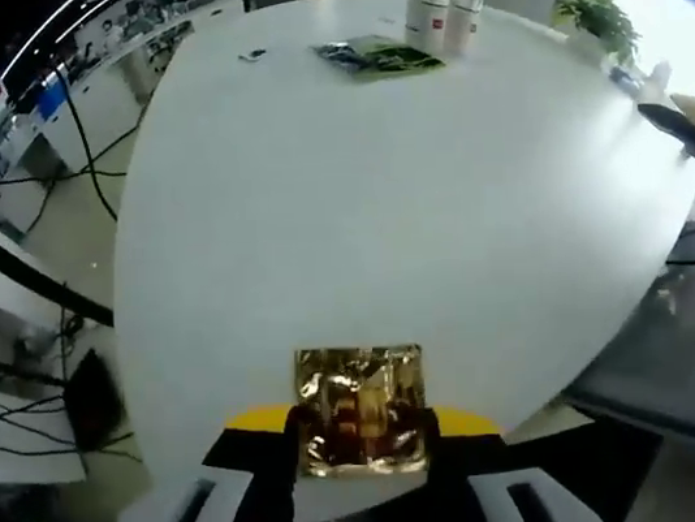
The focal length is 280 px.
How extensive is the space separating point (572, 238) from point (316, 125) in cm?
21.9

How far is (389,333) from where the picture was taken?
0.437ft

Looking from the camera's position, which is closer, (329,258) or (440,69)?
(329,258)

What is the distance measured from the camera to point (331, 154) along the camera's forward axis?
192mm

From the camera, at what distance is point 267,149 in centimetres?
20.0

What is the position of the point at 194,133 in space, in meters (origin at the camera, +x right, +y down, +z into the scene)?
(-0.155, -0.131, 0.227)

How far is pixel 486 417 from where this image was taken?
0.362 ft

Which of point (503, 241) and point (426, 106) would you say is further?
point (426, 106)

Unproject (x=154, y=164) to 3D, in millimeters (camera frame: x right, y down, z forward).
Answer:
(-193, -100, 213)

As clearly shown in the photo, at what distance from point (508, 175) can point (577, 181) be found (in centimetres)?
8.5

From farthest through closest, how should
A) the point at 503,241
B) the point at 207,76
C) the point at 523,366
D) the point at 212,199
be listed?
the point at 207,76 → the point at 212,199 → the point at 503,241 → the point at 523,366

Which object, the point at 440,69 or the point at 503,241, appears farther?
the point at 440,69

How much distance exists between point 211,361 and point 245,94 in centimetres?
27.1

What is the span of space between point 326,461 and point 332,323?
6.8 cm

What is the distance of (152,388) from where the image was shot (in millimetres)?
123

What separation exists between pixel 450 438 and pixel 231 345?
116mm

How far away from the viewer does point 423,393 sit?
0.117 meters

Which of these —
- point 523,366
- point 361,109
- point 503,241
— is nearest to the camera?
point 523,366

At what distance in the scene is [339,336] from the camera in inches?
5.28

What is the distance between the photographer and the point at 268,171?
0.618 feet

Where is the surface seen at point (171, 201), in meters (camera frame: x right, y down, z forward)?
(-0.142, -0.051, 0.186)

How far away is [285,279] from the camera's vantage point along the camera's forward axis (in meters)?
0.150

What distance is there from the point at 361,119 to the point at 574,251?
0.197 metres
